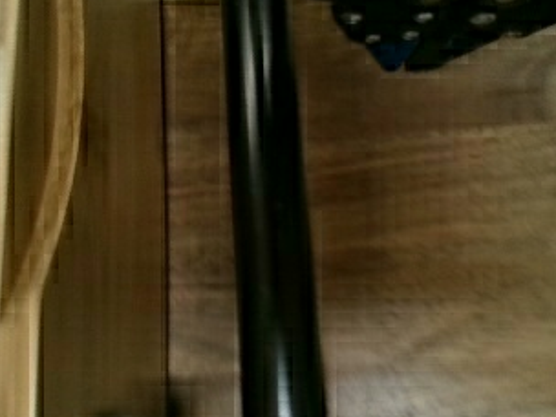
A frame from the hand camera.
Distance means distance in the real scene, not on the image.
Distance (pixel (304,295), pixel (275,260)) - 1.2 centimetres.
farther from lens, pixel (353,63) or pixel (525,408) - Pixel (353,63).
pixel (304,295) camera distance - 14.7 centimetres.
